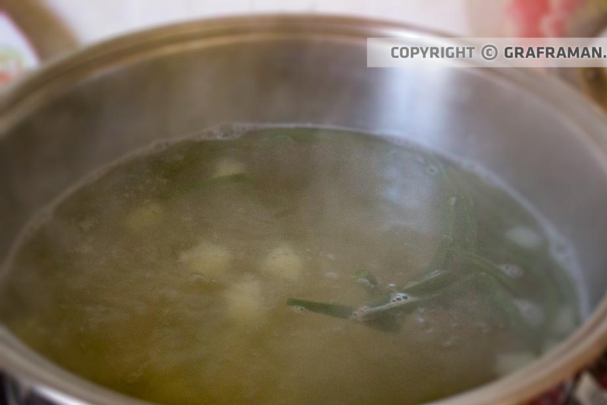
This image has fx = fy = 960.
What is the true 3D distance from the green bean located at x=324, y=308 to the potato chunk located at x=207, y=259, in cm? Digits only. 6.5
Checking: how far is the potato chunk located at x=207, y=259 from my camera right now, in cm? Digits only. 46.1
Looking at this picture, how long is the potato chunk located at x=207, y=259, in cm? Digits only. 2.5
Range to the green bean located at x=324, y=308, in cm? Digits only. 43.7
